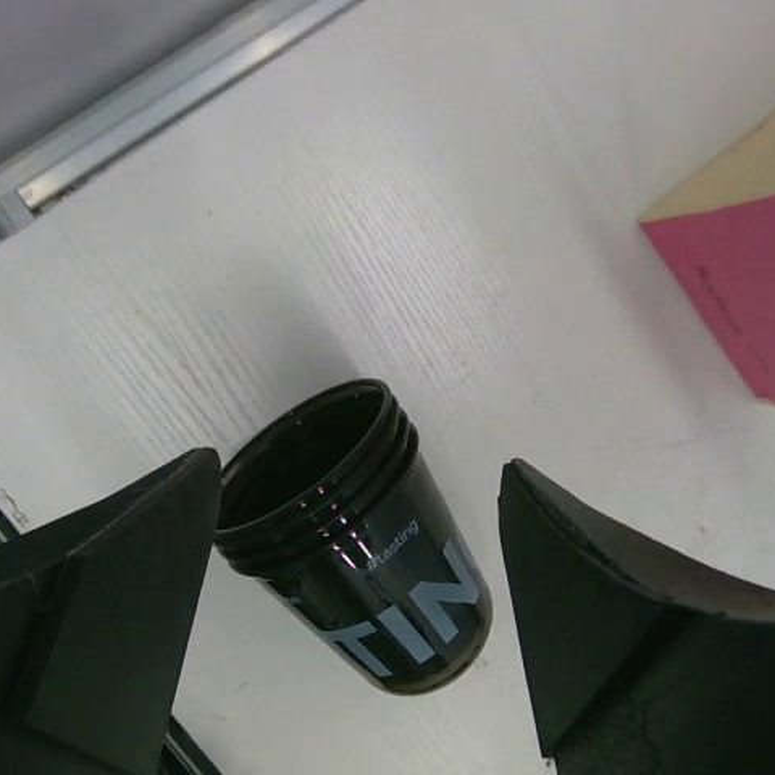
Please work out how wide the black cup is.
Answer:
~0.065 m
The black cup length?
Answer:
~0.121 m
